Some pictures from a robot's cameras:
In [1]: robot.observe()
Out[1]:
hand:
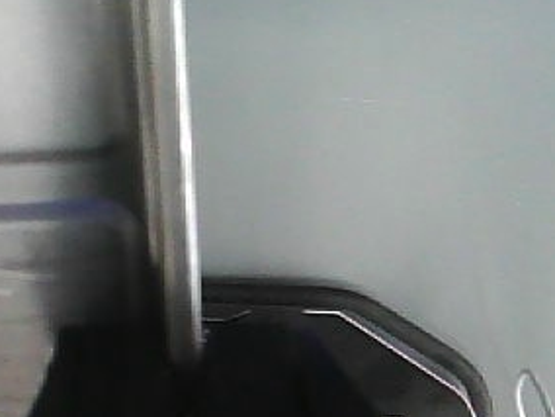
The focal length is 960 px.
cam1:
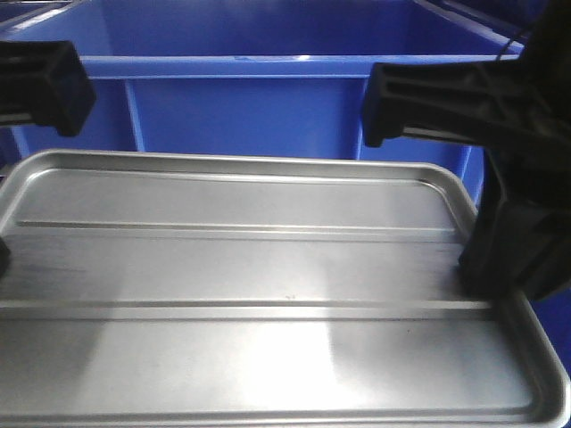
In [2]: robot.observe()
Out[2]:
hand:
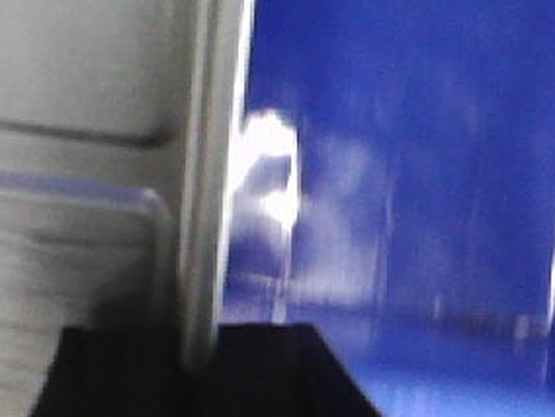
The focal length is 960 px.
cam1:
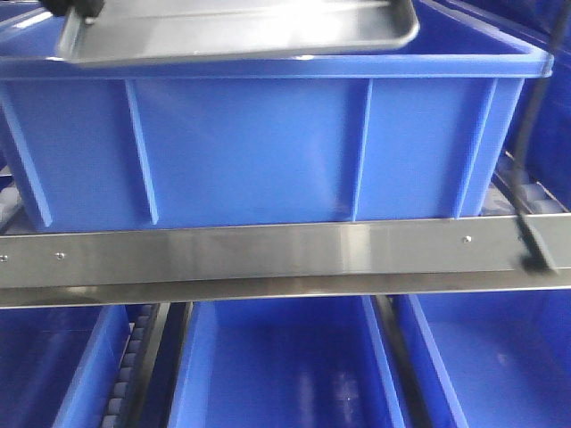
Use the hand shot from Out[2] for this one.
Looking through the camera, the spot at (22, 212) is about 0.12 meters away.
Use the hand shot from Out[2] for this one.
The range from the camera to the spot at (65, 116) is 0.12 meters.
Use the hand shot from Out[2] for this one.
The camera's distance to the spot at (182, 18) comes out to 0.11 meters.
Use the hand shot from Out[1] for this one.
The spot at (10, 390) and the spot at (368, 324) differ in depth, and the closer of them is the spot at (10, 390).
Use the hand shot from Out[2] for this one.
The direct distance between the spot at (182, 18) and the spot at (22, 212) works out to 0.03 meters.
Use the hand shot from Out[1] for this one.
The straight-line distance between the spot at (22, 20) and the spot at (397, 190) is 0.84 meters.
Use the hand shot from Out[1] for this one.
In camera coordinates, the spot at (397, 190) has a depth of 0.94 meters.
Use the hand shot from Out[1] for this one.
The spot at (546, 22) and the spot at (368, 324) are 0.37 meters apart.
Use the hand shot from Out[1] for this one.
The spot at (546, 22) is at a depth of 0.92 meters.
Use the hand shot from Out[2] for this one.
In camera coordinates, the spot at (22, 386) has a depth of 0.13 meters.
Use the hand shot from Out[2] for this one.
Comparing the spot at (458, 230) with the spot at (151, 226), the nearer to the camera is the spot at (151, 226).
